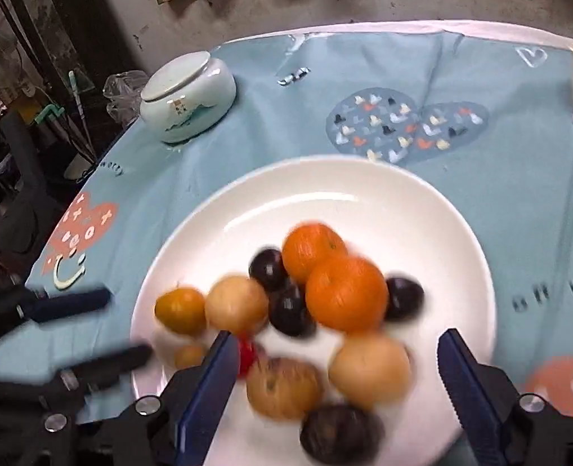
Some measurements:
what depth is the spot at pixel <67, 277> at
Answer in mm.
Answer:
364 mm
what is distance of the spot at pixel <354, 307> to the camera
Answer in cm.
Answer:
17.5 cm
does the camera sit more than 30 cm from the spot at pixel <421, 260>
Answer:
No
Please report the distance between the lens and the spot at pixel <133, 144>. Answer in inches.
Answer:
19.1 in
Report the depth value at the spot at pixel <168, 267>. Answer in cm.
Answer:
27.9 cm
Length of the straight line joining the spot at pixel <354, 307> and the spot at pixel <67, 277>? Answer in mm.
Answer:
362 mm
